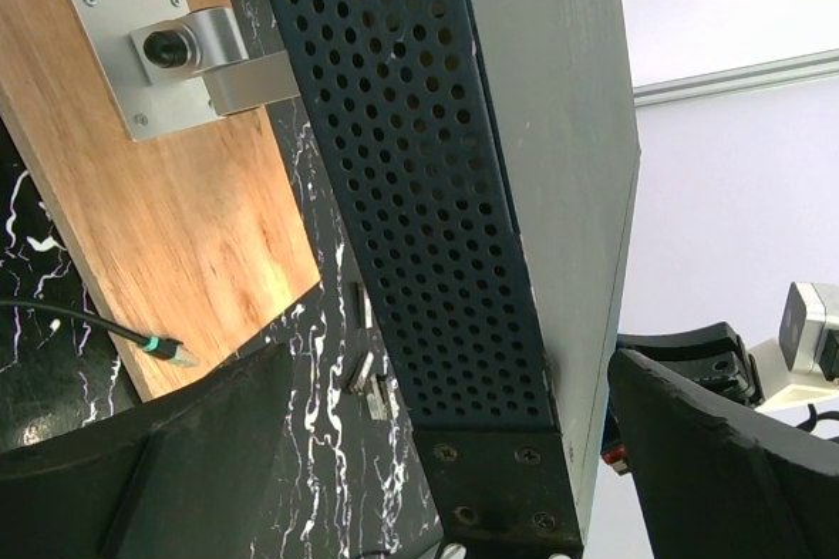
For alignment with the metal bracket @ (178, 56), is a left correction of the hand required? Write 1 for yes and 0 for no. 1
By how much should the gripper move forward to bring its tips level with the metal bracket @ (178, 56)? 26 centimetres.
